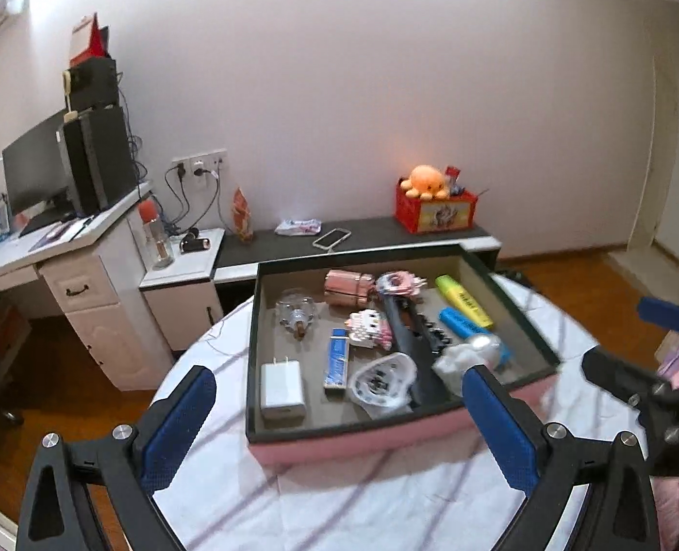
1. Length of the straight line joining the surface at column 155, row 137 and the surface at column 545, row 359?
140.1 centimeters
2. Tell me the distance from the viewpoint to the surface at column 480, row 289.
35.5 centimeters
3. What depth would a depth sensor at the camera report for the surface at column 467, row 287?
39.0 centimeters
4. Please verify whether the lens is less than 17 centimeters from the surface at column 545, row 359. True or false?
false
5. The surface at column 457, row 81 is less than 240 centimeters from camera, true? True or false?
true
